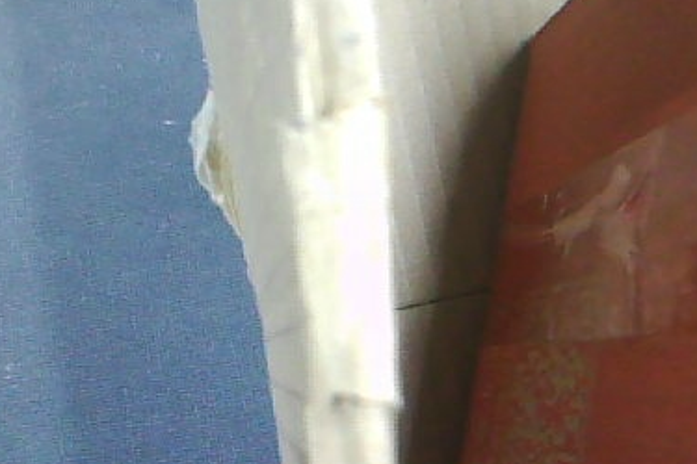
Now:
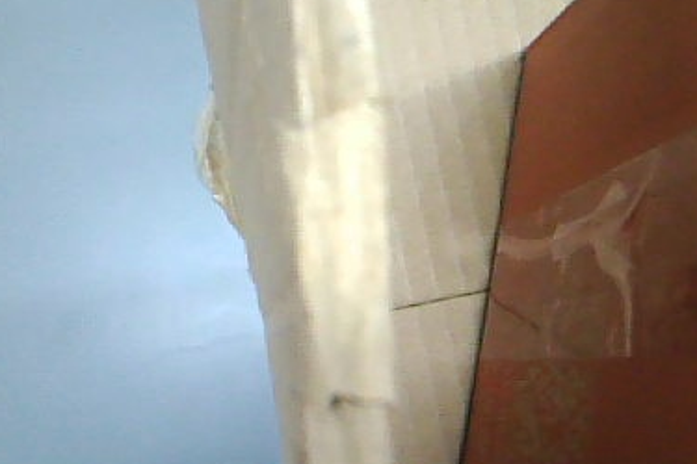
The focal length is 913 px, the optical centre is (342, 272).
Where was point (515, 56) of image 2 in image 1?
[515, 54]
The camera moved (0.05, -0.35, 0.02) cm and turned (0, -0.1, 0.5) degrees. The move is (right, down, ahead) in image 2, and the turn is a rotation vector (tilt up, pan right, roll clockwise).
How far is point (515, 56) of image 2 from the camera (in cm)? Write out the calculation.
In image 1: (515, 54)
Lens distortion: small
Corrected for the turn = (515, 54) rotated by (0, 0.1, -0.5) degrees = (515, 52)
Shift in y = 52 - 56 = -4 px, too small to triangulate
Depth by eye ≈ 28.8 cm
